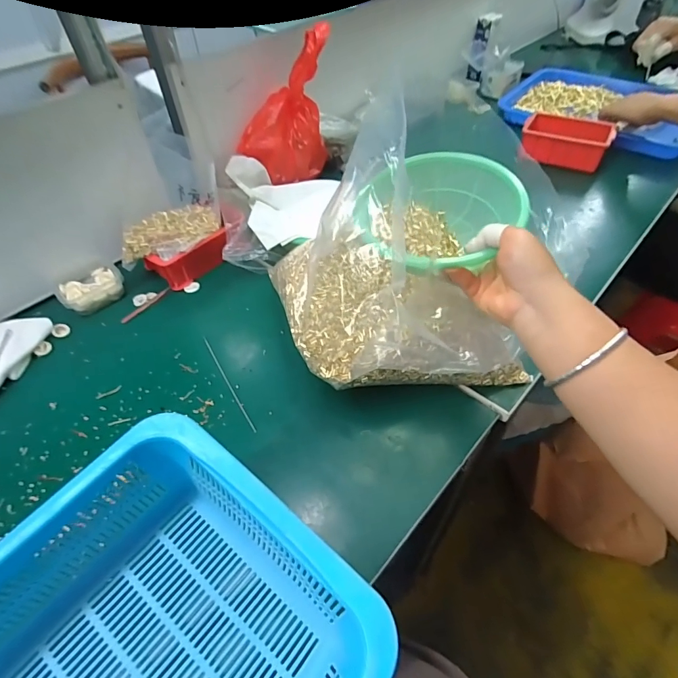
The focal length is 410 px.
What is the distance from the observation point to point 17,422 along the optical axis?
18.59 inches

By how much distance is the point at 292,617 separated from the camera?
1.057ft

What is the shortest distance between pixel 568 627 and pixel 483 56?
148.7cm

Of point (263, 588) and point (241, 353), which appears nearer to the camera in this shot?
point (263, 588)

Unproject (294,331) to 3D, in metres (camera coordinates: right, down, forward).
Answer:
(-0.047, -0.008, 0.439)

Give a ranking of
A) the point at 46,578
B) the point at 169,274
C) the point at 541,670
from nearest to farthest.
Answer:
the point at 46,578, the point at 169,274, the point at 541,670

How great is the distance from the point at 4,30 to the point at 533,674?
9.302ft

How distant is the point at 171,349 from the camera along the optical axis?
1.725 ft

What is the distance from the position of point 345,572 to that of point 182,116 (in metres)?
0.649

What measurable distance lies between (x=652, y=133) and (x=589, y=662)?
47.34 inches

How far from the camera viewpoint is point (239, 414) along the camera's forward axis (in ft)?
1.496

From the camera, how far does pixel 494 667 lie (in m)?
0.963

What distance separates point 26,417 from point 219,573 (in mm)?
310

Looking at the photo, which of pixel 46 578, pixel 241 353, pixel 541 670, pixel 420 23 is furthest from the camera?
pixel 420 23

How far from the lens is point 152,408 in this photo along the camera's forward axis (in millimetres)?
469

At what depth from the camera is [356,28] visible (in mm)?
1242

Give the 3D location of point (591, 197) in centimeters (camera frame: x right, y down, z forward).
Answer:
(49.8, -27.9, 81.2)

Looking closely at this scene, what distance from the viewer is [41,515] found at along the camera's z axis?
278 millimetres

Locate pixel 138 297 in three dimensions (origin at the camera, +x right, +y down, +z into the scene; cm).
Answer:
(-28.5, -5.8, 58.4)

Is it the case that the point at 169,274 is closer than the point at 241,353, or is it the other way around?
the point at 241,353

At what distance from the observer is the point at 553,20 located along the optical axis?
1251mm

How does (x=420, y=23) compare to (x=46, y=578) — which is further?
(x=420, y=23)

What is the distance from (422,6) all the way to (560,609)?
1689mm
